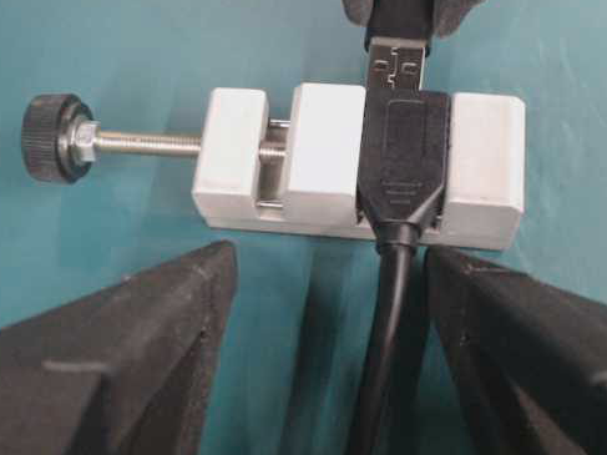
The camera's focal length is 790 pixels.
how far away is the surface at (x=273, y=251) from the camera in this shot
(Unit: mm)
179

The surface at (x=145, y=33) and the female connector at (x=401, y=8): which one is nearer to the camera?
female connector at (x=401, y=8)

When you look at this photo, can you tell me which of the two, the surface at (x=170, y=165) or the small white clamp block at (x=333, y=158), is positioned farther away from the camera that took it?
surface at (x=170, y=165)

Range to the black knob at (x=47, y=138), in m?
0.166

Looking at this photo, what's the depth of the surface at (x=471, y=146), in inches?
6.3

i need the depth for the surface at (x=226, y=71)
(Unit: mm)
199

